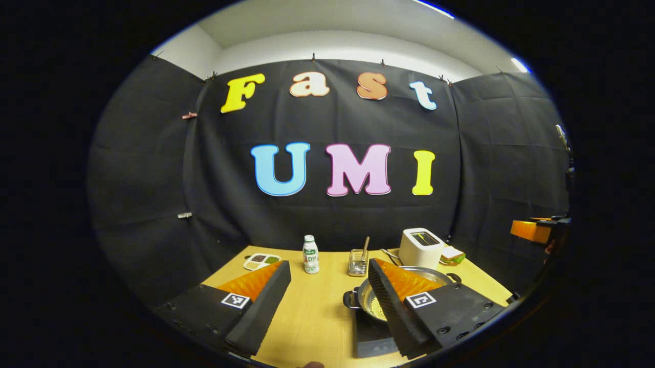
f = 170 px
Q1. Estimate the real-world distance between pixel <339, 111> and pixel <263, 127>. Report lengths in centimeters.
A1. 42.7 cm

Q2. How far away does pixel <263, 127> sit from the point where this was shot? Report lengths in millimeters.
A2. 810 mm

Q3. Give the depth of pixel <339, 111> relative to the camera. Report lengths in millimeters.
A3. 802 mm

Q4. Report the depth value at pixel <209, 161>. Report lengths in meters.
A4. 0.795 m

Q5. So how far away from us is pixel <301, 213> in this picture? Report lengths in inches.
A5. 33.2 in

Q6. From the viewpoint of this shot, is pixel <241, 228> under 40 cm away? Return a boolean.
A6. false

